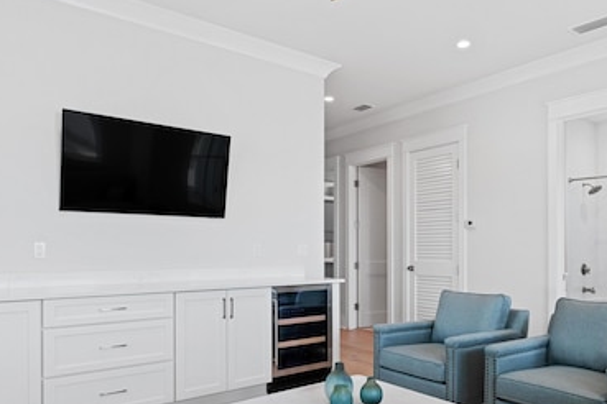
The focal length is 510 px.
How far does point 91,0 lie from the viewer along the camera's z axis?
3.61 meters

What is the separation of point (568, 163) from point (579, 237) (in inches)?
32.5

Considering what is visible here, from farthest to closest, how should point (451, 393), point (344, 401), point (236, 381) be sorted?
point (236, 381), point (451, 393), point (344, 401)

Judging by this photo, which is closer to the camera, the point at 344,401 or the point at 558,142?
the point at 344,401

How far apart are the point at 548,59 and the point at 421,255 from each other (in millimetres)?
2356

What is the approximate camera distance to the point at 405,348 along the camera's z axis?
132 inches

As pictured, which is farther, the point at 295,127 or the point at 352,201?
the point at 352,201

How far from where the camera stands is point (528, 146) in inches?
178

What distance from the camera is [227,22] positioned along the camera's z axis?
3.98m

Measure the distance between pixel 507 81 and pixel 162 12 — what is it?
3022 mm

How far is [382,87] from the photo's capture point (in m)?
5.33

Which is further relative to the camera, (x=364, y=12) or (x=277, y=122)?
(x=277, y=122)

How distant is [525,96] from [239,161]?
2.64m

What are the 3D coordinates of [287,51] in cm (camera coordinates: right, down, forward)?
(-11, -123, 443)

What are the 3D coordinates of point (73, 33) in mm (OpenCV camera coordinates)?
(-1452, -1060, 3576)

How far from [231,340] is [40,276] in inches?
49.1

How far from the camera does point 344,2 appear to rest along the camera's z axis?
11.8 feet

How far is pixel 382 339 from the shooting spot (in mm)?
3462

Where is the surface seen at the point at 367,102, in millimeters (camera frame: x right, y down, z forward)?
(749, -1111, 5878)

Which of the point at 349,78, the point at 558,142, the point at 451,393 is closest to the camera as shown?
the point at 451,393

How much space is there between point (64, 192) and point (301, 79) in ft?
7.16

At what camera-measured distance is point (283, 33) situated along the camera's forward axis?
412 cm

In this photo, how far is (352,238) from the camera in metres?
6.76
